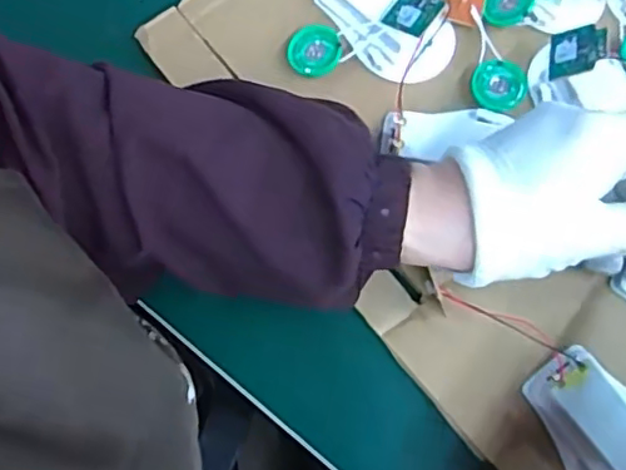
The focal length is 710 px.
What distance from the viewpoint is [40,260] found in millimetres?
233

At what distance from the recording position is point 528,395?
0.330 meters

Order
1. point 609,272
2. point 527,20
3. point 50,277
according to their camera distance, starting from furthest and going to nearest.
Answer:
point 527,20
point 609,272
point 50,277

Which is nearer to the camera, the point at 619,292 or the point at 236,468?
the point at 619,292

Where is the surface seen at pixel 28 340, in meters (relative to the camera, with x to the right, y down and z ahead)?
(-0.087, 0.032, 0.219)

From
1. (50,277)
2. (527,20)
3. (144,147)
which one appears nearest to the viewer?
(50,277)

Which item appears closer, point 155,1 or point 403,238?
point 403,238

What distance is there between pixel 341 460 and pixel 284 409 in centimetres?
3.6

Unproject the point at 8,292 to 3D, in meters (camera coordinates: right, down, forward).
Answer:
(-0.093, 0.017, 0.218)

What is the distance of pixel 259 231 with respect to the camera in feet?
0.945

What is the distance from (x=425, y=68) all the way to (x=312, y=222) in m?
0.139

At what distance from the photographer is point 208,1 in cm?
39.5

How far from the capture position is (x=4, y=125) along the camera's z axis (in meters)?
0.282

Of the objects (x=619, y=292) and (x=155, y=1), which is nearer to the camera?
(x=619, y=292)

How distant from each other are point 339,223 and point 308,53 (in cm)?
13.4

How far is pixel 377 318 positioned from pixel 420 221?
0.073 m

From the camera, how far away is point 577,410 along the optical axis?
12.34 inches

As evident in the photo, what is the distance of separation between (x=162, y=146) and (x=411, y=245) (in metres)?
0.110

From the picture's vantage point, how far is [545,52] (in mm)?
384

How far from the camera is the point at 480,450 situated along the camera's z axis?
328 millimetres

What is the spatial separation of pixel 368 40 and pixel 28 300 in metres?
0.233

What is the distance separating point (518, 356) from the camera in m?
0.337

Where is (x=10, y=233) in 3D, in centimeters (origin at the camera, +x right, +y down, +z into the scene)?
(-9.6, 0.0, 22.6)
